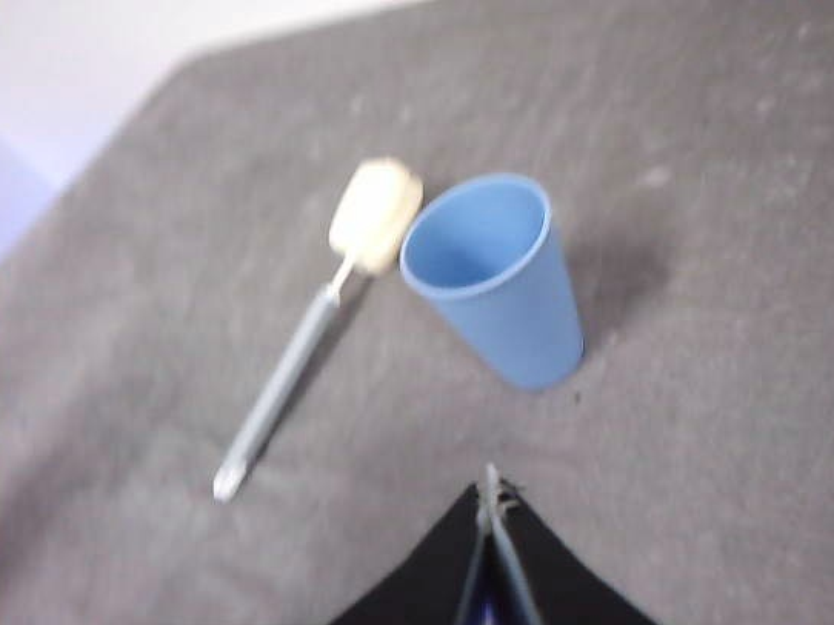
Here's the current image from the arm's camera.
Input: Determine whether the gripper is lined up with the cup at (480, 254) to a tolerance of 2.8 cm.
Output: yes
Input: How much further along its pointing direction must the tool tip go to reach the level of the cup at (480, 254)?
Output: 28 cm
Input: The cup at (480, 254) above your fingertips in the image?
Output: yes
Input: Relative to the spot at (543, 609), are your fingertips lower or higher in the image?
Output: higher
